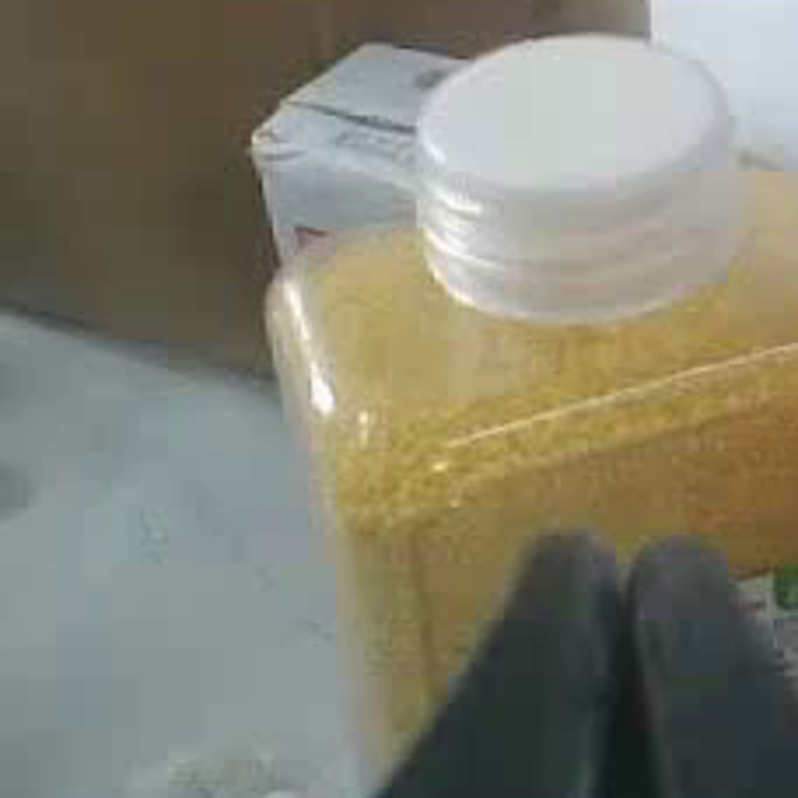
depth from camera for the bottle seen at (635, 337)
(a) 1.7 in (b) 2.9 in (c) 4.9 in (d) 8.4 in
d

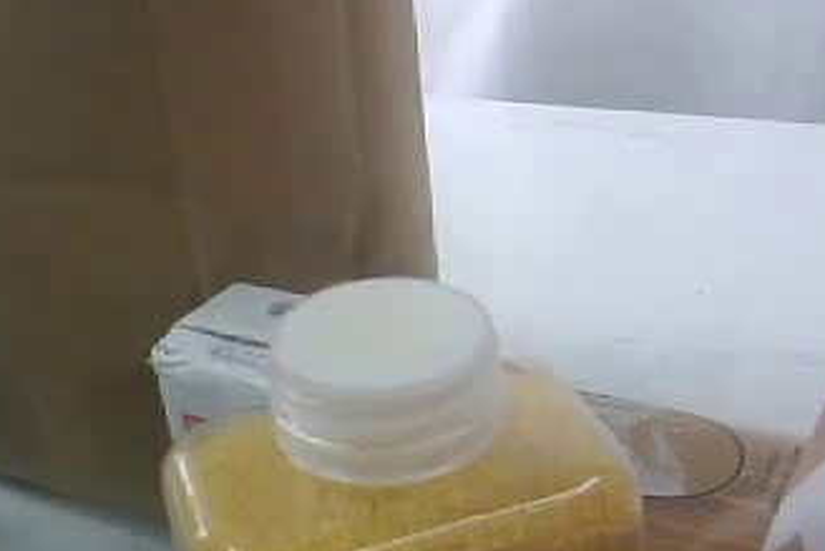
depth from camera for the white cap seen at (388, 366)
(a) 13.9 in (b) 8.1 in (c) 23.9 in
b

